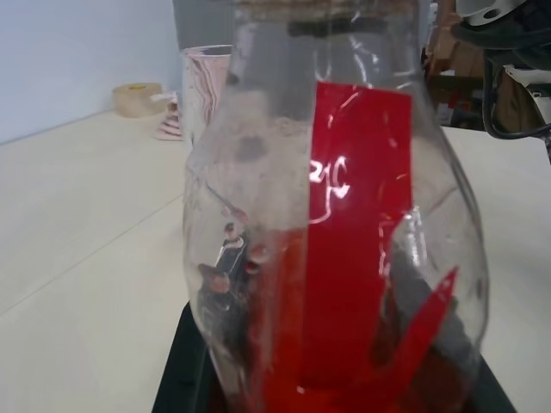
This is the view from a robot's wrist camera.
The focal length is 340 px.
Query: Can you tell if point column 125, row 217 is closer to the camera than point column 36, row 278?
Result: No
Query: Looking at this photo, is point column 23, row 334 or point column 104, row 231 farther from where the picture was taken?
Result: Point column 104, row 231
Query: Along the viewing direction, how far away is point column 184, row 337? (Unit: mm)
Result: 71mm
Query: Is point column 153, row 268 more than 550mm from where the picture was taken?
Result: No
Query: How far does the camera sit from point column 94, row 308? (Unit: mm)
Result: 279mm
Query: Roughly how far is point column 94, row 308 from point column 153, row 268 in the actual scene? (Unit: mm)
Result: 59mm
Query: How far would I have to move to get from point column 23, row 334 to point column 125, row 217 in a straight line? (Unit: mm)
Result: 164mm
